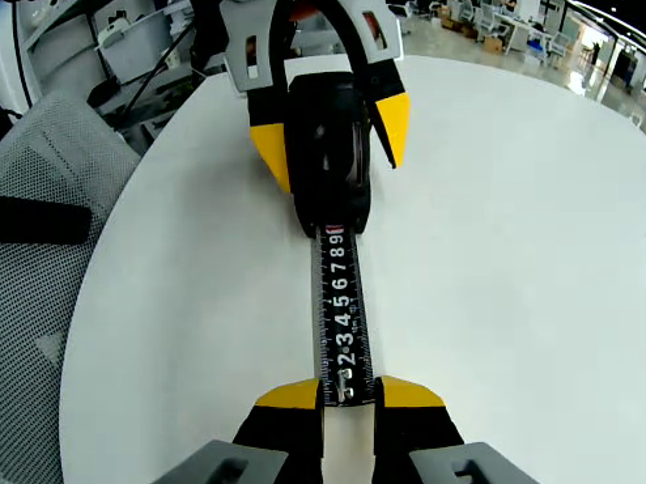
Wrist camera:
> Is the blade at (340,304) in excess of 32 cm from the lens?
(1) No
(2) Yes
1
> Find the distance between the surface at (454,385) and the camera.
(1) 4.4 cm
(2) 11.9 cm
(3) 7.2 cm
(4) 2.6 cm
2
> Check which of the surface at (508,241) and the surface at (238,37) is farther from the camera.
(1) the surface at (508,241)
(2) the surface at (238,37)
1
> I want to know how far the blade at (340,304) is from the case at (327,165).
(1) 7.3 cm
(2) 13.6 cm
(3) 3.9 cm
1
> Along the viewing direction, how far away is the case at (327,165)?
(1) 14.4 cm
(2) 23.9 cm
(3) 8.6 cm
1
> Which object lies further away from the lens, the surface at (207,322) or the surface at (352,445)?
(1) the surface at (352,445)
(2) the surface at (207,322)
2
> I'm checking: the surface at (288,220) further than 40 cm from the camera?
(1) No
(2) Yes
1
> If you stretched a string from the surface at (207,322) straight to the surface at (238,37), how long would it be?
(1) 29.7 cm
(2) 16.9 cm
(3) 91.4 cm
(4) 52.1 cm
2
